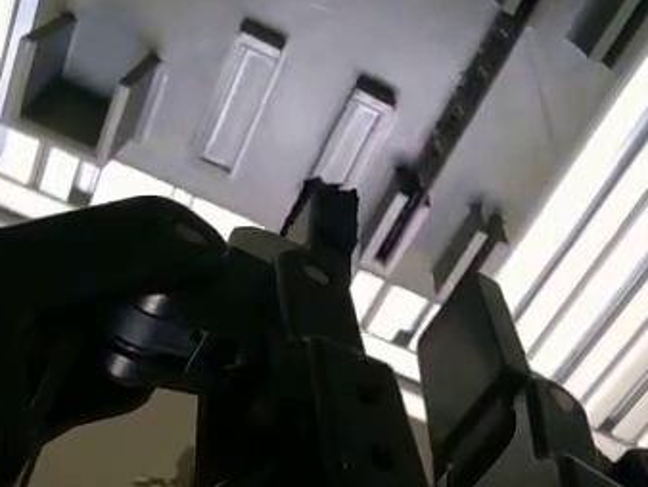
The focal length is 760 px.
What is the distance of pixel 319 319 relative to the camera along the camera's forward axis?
104 mm

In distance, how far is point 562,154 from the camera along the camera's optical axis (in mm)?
304

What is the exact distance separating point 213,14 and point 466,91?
9.8cm

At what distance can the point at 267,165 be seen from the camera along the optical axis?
12.31 inches

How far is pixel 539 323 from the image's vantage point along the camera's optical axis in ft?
1.14

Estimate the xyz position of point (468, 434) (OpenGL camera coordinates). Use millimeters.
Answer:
(24, -31, -122)

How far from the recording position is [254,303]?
10.5cm

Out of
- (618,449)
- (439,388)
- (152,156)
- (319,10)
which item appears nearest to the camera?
(439,388)

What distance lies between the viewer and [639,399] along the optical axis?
36.5 cm

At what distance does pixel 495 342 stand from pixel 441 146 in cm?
17.6

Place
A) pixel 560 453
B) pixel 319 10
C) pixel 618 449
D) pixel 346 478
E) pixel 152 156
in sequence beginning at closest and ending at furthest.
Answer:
pixel 346 478, pixel 560 453, pixel 319 10, pixel 152 156, pixel 618 449

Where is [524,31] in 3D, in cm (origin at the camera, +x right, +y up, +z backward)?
(7.4, 7.8, -28.2)

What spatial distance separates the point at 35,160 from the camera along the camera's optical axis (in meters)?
0.33

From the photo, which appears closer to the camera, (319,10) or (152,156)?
(319,10)

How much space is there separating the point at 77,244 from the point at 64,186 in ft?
0.82

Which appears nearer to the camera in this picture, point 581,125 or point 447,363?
point 447,363

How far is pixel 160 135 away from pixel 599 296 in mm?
204

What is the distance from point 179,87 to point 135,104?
21 millimetres

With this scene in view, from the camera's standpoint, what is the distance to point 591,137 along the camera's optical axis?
12.06 inches

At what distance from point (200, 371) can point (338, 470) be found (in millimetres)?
33

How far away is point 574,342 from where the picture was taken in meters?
0.35

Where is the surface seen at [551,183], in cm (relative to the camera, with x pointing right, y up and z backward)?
(9.5, 2.5, -31.4)

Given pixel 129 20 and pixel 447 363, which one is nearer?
pixel 447 363
